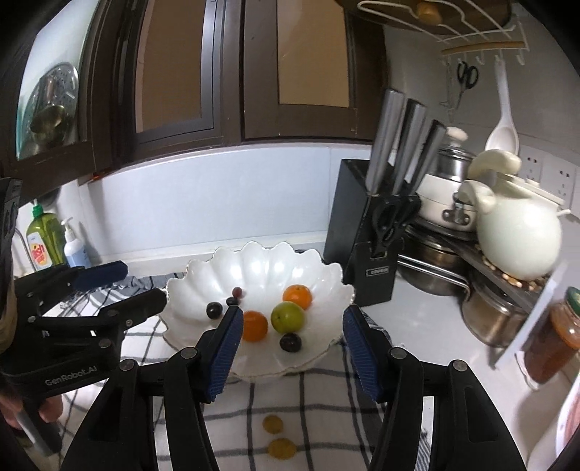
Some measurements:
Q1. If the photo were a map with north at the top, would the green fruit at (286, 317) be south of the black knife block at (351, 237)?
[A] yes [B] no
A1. A

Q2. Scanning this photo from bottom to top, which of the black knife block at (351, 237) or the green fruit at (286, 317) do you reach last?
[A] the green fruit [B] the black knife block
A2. B

